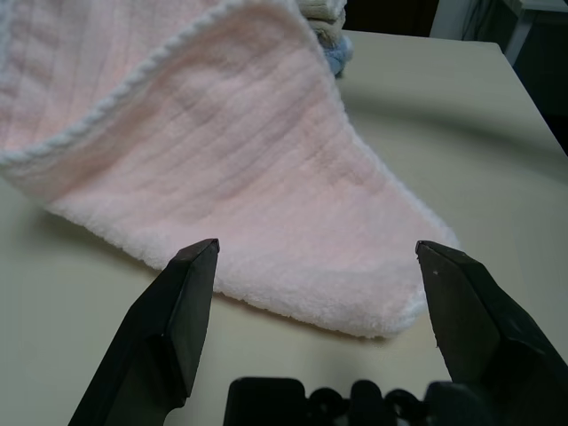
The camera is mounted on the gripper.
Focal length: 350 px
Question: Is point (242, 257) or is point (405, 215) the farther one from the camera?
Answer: Point (405, 215).

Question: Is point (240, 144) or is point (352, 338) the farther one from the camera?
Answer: Point (240, 144).

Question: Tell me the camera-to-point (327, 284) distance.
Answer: Approx. 7.6 inches.

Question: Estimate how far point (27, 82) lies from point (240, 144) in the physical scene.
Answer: Approx. 5.1 inches.

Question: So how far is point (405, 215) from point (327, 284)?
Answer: Approx. 3.4 inches.

